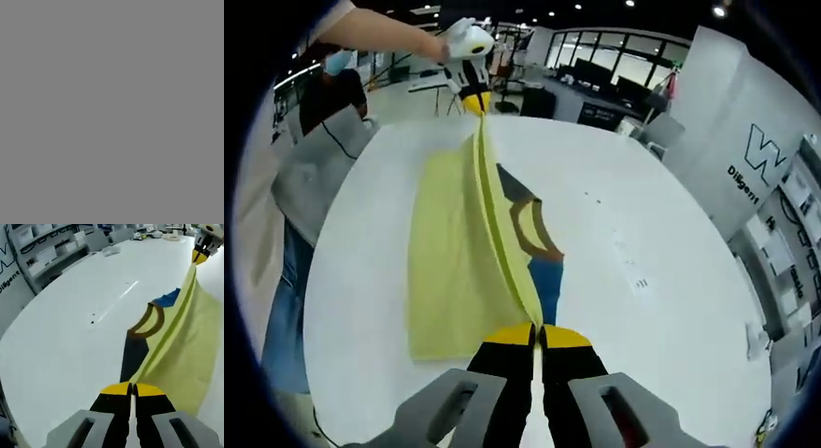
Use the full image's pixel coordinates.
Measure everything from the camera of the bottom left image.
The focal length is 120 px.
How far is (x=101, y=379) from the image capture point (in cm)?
25.8

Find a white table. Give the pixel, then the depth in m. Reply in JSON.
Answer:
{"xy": [64, 341], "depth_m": 0.352}

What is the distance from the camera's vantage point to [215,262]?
17.63 inches

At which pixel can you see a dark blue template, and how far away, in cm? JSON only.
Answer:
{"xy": [134, 354], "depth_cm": 26.7}

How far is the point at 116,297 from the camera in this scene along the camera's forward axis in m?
0.408

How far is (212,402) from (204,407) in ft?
0.068

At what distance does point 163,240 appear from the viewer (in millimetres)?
845

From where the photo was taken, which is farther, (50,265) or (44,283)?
(44,283)

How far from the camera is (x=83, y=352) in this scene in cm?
31.2

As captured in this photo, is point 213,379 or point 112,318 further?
point 112,318

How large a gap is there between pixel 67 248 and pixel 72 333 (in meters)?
2.076

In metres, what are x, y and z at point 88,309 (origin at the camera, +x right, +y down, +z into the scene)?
(-0.085, -0.093, 0.410)

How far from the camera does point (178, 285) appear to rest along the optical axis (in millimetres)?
374

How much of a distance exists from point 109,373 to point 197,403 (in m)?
0.202

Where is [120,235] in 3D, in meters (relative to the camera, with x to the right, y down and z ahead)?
(0.036, -1.164, 1.038)

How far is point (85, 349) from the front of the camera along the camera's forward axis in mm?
314

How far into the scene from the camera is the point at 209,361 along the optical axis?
0.197 metres

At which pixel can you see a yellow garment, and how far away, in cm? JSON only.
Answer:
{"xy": [188, 343], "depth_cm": 23.4}

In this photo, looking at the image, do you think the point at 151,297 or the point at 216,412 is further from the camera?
the point at 151,297

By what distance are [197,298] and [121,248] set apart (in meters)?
0.844
